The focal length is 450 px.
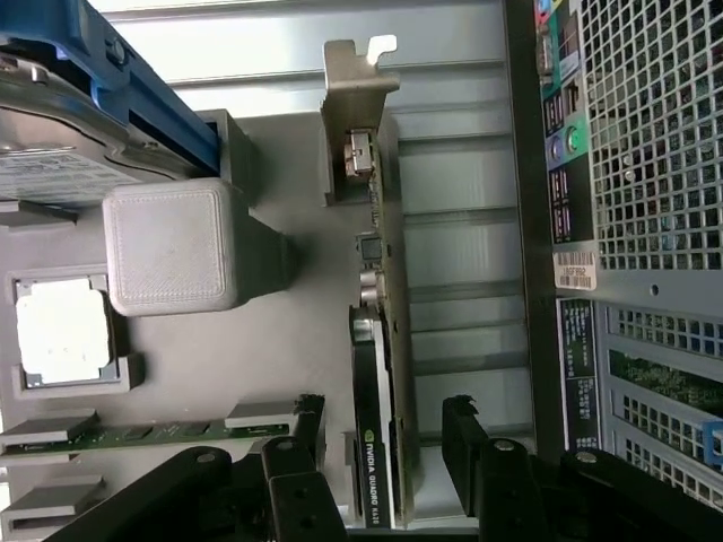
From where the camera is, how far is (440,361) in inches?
9.50

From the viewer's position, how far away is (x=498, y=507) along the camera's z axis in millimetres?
79

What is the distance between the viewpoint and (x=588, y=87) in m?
0.182

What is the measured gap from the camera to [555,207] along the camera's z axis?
8.64 inches

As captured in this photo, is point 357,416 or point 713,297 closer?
point 713,297

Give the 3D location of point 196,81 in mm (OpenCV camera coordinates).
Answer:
(-88, -104, 236)

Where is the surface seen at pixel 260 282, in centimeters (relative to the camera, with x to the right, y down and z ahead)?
(-3.0, 0.2, 13.6)

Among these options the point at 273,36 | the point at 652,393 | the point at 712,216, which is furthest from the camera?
the point at 273,36

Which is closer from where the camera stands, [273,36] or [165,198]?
[165,198]

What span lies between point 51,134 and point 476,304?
19.7 centimetres

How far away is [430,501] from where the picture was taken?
24.2 centimetres

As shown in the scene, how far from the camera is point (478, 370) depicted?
24.1cm

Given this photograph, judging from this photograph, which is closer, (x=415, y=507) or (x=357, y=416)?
(x=357, y=416)

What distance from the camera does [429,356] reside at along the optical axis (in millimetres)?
241

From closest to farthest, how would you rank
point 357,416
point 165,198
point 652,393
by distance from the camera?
point 165,198 → point 357,416 → point 652,393

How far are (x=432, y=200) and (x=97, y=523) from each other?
202mm

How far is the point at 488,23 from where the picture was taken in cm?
23.7

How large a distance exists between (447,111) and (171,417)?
0.219 metres

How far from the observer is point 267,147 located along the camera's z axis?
9.24 inches

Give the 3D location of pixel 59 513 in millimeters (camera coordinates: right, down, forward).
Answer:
(-142, 112, 207)

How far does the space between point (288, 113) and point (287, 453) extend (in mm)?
189

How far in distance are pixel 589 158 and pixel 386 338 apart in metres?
0.115

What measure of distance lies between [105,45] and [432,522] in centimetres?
25.5
